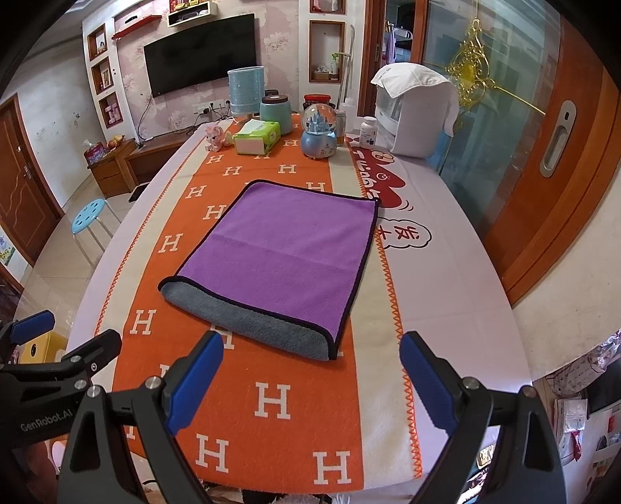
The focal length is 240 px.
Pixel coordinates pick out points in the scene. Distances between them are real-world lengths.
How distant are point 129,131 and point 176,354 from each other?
2793 mm

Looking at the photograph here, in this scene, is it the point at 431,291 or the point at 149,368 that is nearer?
the point at 149,368

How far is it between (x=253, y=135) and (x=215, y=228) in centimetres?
33.4

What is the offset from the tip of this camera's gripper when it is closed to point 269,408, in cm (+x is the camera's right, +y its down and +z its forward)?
(-5.4, 14.0, 12.5)

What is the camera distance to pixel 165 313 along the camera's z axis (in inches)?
12.90

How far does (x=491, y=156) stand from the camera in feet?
1.600

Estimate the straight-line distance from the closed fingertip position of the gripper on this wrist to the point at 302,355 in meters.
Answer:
0.175

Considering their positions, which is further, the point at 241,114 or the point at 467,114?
the point at 241,114

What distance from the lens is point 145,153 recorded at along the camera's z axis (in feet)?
5.595

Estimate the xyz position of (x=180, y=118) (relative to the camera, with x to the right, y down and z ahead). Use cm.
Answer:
(-134.9, -152.0, 182.4)

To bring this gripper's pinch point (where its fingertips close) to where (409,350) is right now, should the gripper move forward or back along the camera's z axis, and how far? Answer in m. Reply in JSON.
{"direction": "back", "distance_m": 0.027}

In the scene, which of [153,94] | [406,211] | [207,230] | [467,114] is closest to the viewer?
[207,230]

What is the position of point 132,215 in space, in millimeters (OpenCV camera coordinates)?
(-471, -134, 485)

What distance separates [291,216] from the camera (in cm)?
45.5

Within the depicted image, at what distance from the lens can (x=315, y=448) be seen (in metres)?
0.223

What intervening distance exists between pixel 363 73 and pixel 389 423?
6.079 feet

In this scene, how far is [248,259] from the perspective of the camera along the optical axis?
1.281 feet

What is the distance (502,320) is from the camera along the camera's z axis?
322 millimetres

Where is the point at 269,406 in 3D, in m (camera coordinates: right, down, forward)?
(-0.053, 0.175, 0.255)

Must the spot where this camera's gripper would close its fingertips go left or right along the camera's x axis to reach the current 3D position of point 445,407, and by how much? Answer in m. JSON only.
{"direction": "right", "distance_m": 0.048}

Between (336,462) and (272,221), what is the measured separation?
16.20 inches

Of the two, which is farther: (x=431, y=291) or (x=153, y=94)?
(x=153, y=94)

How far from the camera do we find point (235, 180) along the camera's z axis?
21.69 inches

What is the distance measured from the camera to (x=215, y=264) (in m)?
0.383

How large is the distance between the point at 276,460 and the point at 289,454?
0.018 meters

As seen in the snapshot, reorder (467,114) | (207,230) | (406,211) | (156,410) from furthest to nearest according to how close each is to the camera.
(467,114) > (406,211) > (207,230) > (156,410)

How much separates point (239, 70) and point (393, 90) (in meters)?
0.543
